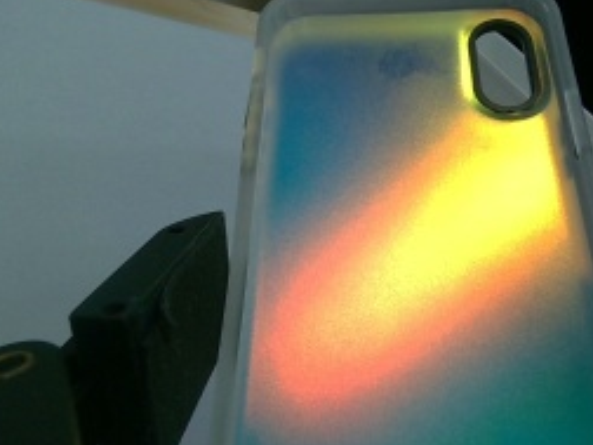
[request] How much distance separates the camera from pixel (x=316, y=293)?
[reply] Close to 8.7 cm.
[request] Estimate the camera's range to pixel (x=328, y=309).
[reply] I'd say 8.5 cm.
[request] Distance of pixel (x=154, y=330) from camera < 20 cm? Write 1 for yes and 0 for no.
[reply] 1
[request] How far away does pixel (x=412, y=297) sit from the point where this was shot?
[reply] Approximately 8.4 cm.
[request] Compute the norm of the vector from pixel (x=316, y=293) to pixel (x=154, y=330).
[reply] ~2.7 cm
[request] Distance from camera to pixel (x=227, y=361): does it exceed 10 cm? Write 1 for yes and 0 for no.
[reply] 0
